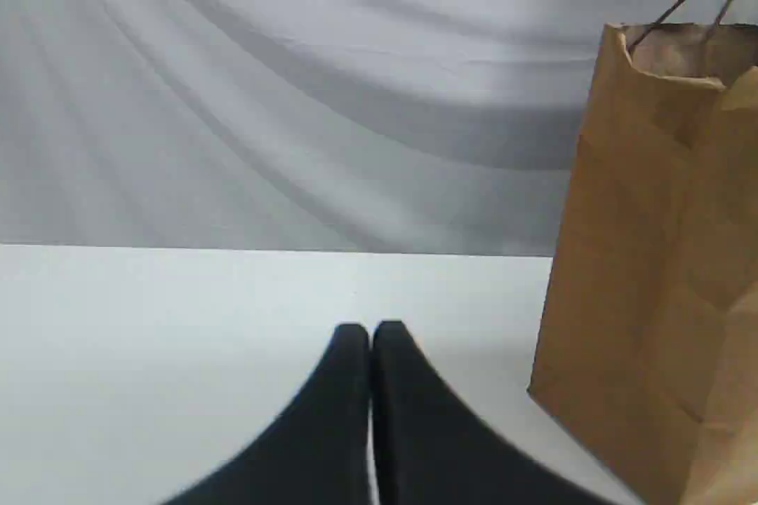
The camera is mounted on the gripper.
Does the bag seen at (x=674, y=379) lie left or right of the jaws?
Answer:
From what I can see, right.
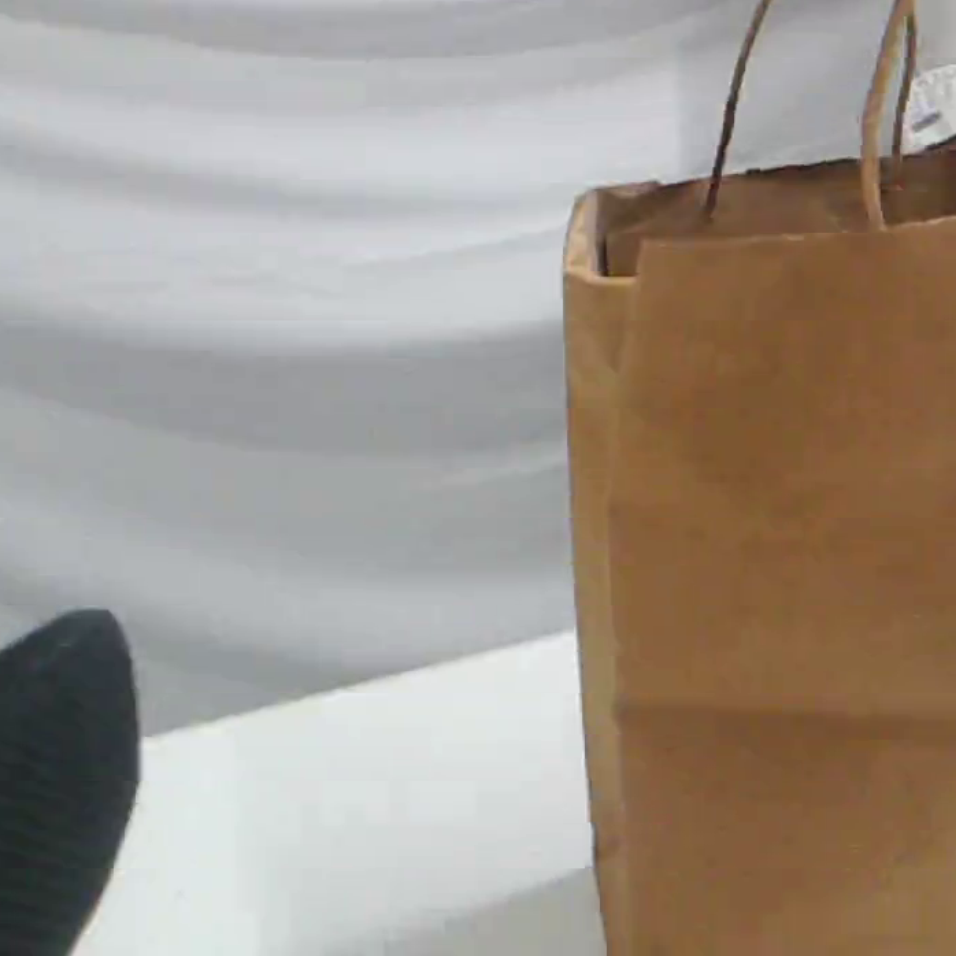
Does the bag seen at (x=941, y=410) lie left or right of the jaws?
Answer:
From what I can see, right.
